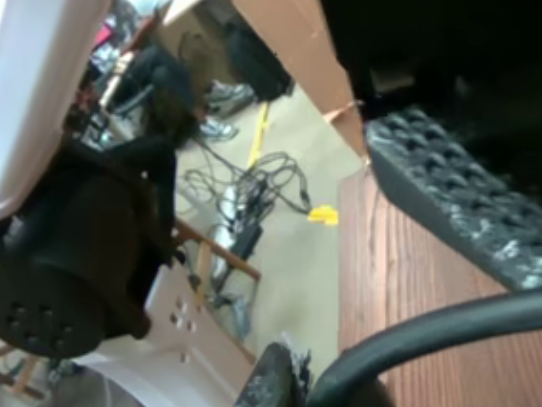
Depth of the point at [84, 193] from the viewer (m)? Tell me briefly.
The camera is separated from the point at [84, 193] by 0.327 metres.

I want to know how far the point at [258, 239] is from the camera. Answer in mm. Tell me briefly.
From the lens, the point at [258, 239] is about 2867 millimetres away.

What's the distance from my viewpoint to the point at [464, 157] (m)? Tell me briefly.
From where the picture was taken, the point at [464, 157] is about 0.113 metres away.

